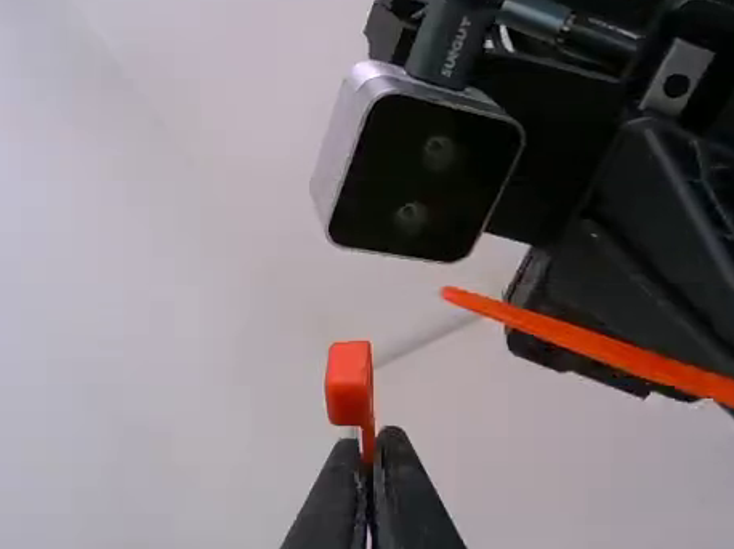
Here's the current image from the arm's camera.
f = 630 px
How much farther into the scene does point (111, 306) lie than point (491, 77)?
roughly 46.4 centimeters
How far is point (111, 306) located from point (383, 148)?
roughly 54.3 centimeters
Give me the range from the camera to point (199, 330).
roughly 74.3 centimeters
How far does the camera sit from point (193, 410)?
roughly 65.8 centimeters
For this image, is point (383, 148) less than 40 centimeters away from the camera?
yes
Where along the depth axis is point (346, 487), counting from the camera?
roughly 7.6 centimeters
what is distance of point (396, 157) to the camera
roughly 14.5 centimeters
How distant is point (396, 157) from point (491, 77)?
roughly 3.4 centimeters
